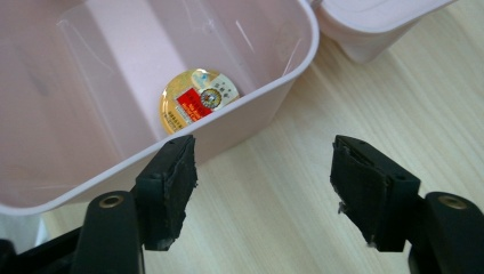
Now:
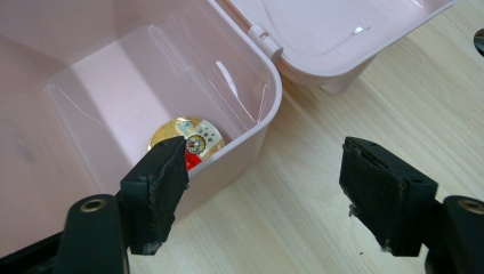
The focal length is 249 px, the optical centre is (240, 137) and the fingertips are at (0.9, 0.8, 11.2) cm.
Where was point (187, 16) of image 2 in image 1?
out of view
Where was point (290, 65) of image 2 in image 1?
[329, 16]
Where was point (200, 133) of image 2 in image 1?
[216, 87]
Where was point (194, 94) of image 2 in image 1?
[213, 47]
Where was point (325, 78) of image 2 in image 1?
[364, 34]
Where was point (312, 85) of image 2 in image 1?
[346, 43]
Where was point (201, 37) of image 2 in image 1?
out of view
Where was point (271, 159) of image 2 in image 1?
[284, 123]
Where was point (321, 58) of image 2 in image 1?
[362, 14]
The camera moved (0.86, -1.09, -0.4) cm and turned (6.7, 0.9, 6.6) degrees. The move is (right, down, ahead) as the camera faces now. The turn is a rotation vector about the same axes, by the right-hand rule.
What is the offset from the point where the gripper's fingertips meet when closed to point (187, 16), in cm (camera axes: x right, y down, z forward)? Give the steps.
Match in image 1: out of view, so can't triangulate
Depth: about 20.1 cm
Right of the camera = (x - centre x) * depth / focal length = (187 - 240) * 20.1 / 249 = -4.3 cm
Down from the camera = (y - centre y) * depth / focal length = (16 - 137) * 20.1 / 249 = -9.8 cm
Offset = (right, down, depth) - fingertips = (-4.3, -9.8, 20.1) - (0.9, 0.8, 11.2) = (-5.2, -10.6, 8.9) cm
Is that point where the fingertips would close? no
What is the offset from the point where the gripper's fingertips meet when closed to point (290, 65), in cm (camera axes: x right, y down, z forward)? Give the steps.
Match in image 1: (329, 16)
Lens distortion: small
Corrected for the turn = (329, 16) rotated by (-6.7, -0.9, -6.6) degrees = (308, 42)
Parallax in y = 42 - 65 = -23 px
Pixels from centre = 42 - 137 = -95 px
Depth = (focal length * move down - pixels from centre * move ahead) / parallax = (249 * (-1.09) - (-95) * (-0.4)) / (-23) = (-271.41 - 38) / (-23) = -309.41 / (-23) = 13.5 cm
Right of the camera = (x - centre x) * depth / focal length = (290 - 240) * 13.5 / 249 = 2.7 cm
Down from the camera = (y - centre y) * depth / focal length = (65 - 137) * 13.5 / 249 = -3.9 cm
Offset = (right, down, depth) - fingertips = (2.7, -3.9, 13.5) - (0.9, 0.8, 11.2) = (1.8, -4.7, 2.3) cm
Is that point where the fingertips would close? no
